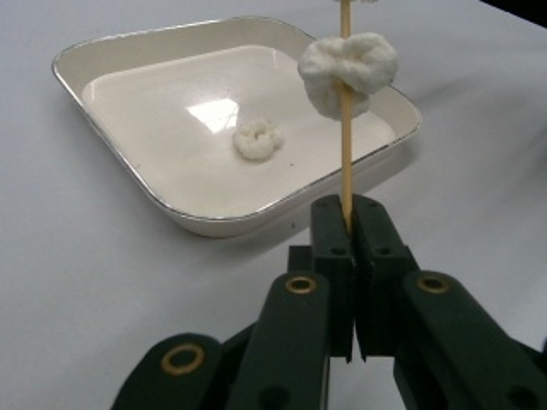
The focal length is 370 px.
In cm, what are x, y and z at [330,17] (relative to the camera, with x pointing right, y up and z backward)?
(5.2, 16.8, -32.8)

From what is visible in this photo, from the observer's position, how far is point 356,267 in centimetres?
8.1

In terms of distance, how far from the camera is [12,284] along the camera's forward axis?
0.423 ft

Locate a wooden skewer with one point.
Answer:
(347, 163)

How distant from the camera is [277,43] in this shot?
26.1 centimetres

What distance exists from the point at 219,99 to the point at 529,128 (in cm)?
20.3

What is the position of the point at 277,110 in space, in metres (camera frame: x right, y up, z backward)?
(0.003, 0.054, -0.211)

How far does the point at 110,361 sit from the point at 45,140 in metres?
0.113

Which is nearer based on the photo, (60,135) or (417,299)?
(417,299)

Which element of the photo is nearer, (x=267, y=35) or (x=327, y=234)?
(x=327, y=234)

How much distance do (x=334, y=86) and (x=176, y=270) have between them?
0.088 m

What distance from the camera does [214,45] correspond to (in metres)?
0.249

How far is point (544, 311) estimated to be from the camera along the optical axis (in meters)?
0.138

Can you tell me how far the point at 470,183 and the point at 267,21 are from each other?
6.81 inches

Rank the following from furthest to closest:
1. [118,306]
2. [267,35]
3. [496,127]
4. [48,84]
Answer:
[267,35], [496,127], [48,84], [118,306]

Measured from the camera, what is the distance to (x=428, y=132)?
21.8cm

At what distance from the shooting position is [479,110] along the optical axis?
24.4cm

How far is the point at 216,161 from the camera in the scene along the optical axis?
0.177m
